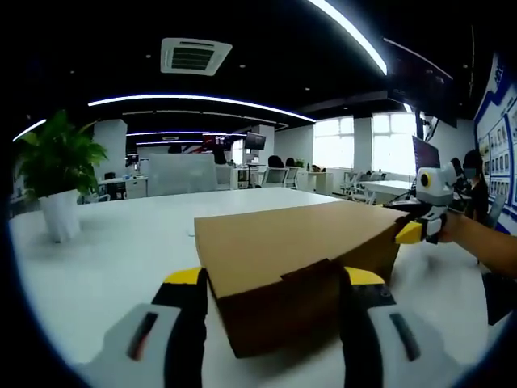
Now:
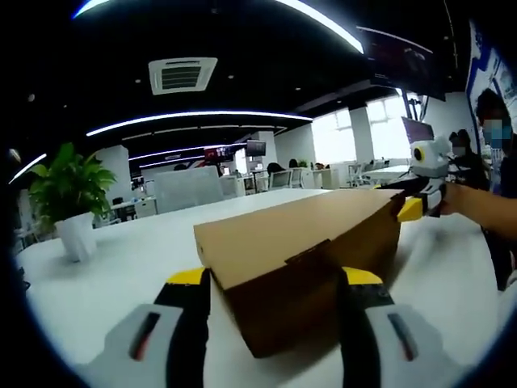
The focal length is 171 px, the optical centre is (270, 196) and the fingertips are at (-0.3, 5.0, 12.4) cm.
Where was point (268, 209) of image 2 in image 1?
[269, 212]
